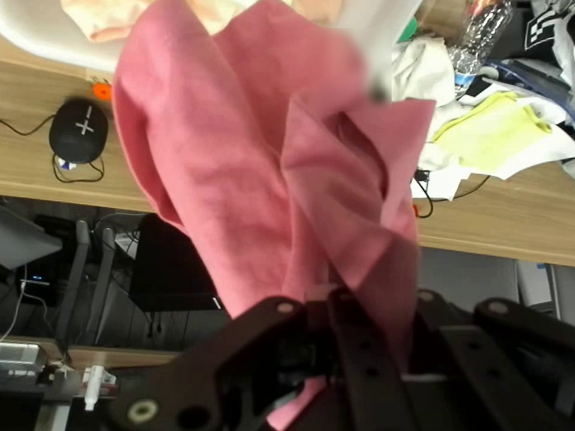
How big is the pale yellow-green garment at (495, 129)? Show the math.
Physical span ~ 15.7 cm
Edge pixels: (458, 155), (530, 107)
Span in pixels = sqrt((530 - 458)**2 + (155 - 107)**2) = 87 px
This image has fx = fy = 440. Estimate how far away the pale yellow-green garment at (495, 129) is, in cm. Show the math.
Distance = focal length * physical span / span in pixels = 440 * 15.7 / 87 = 79.4 cm
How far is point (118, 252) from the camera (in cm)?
290.4
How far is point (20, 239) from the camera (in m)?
1.630
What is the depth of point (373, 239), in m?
0.132
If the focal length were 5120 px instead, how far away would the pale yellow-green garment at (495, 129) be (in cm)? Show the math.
Distance = focal length * physical span / span in pixels = 5120 * 15.7 / 87 = 924.0 cm
